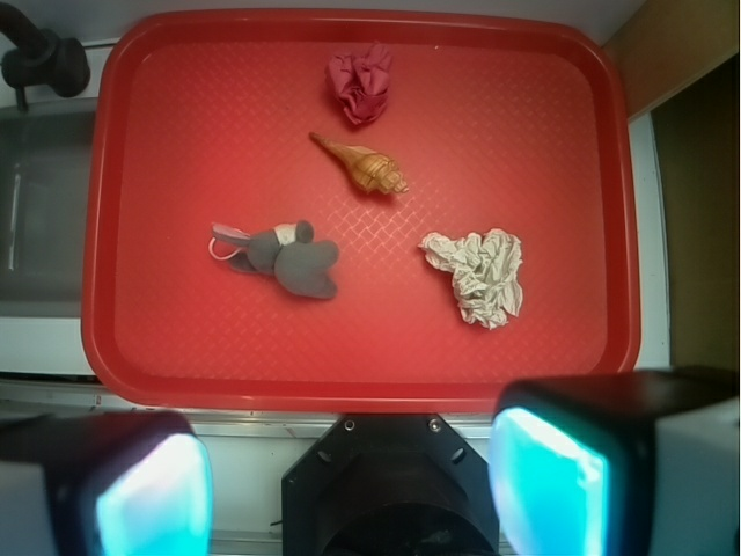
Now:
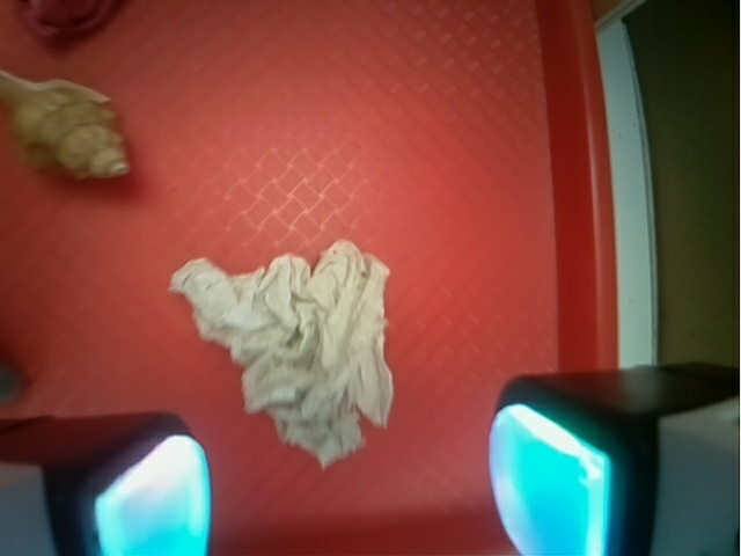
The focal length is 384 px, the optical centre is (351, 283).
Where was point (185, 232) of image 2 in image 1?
[419, 221]
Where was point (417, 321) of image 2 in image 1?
[529, 273]
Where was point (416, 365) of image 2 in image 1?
[528, 296]
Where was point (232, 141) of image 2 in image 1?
[440, 180]
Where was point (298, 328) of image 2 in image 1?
[480, 264]
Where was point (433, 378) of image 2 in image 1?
[537, 303]
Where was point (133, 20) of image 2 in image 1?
[394, 119]
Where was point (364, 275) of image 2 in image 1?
[510, 242]
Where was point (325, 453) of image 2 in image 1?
[491, 322]
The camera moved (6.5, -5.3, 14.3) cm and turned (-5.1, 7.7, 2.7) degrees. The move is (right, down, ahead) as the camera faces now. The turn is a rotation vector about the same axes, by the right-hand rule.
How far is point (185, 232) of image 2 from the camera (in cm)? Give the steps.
Same point in image 1: (419, 221)
Lens distortion: small
Without the rotation = (419, 221) rotated by (5.1, -7.7, -2.7) degrees = (364, 184)
Shift in x = 364 - 185 = 179 px
Pixels from centre = 364 - 351 = 13 px
Depth = (focal length × move right - pixels from centre × move ahead) / shift = (384 × 6.5 - 13 × 14.3) / 179 = (2496 - 185.9) / 179 = 2310.1 / 179 = 12.9 cm
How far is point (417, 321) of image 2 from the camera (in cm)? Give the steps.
Same point in image 1: (529, 273)
Lens distortion: small
Without the rotation = (529, 273) rotated by (5.1, -7.7, -2.7) degrees = (469, 233)
Shift in y = 233 - 321 = -88 px
Pixels from centre = 233 - 283 = -50 px
Depth = (focal length × move down - pixels from centre × move ahead) / shift = (384 × (-5.3) - (-50) × 14.3) / (-88) = (-2035.2 - (-715)) / (-88) = -1320.2 / (-88) = 15.0 cm
